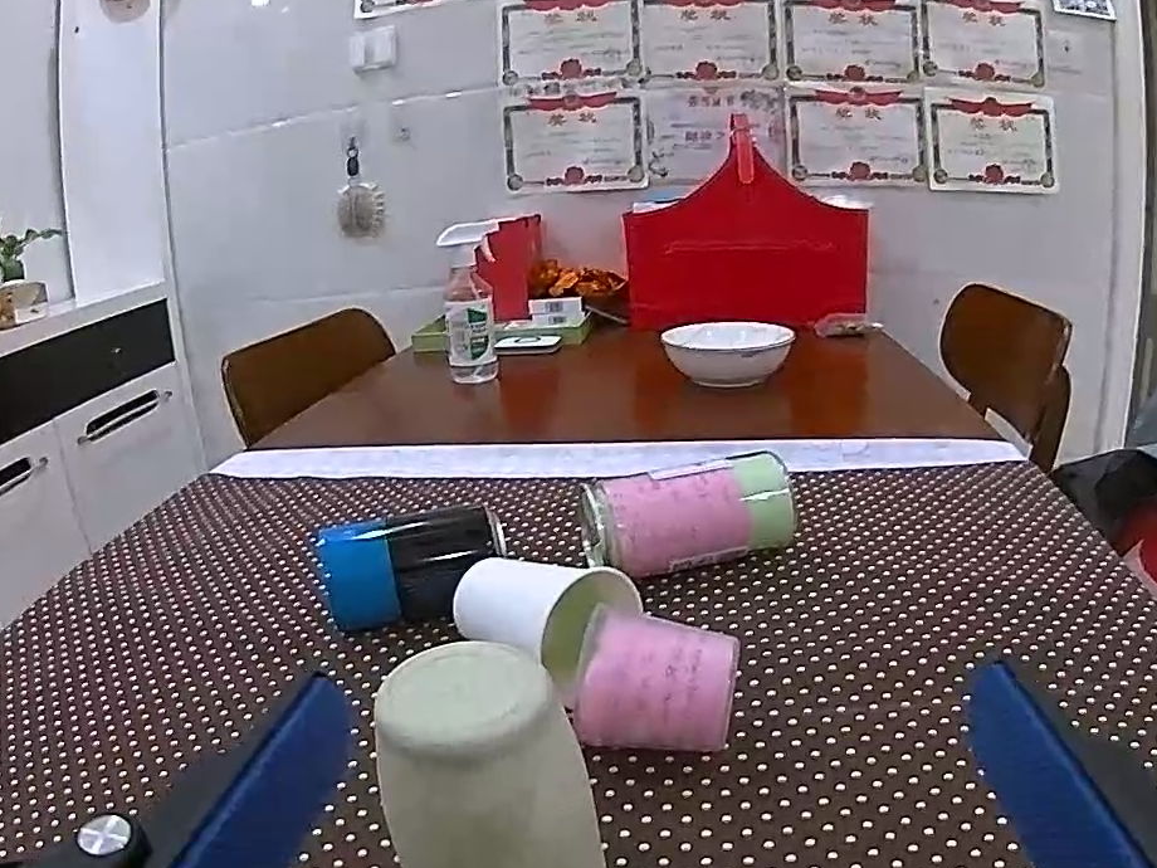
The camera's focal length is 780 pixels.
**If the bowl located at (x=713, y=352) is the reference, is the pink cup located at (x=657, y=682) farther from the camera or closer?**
closer

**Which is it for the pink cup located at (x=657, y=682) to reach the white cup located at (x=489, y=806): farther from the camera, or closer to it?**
closer

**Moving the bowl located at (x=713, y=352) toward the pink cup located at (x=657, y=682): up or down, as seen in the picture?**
down

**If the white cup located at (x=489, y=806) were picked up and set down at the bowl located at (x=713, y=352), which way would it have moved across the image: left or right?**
right

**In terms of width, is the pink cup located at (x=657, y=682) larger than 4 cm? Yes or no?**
yes

